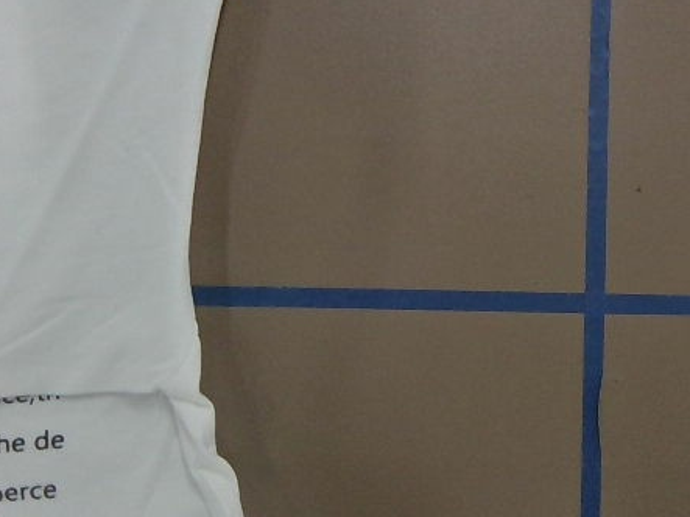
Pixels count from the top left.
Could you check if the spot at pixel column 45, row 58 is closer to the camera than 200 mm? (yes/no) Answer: no
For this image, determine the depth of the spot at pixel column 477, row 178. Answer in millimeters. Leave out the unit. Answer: 348
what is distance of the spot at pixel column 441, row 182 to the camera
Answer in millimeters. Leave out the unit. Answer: 348
